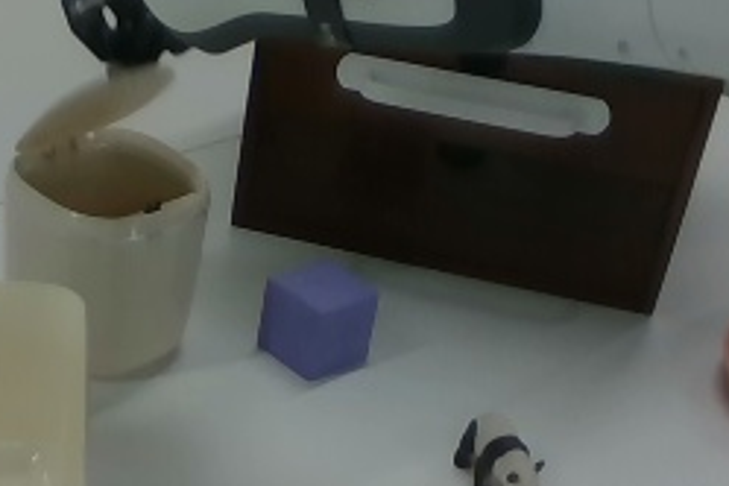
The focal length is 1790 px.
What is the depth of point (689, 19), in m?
0.76
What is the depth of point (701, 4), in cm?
74.8
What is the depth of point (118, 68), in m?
1.23
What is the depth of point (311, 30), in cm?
88.6
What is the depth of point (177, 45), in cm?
121.3
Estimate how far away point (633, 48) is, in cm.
79.6
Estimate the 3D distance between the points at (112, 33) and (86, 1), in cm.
5.2
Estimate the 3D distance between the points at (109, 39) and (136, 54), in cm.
2.1
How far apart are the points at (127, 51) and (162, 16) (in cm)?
25.2
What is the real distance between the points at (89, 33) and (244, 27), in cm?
26.4
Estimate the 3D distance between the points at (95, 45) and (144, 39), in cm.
3.3
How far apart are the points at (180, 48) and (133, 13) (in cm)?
6.4
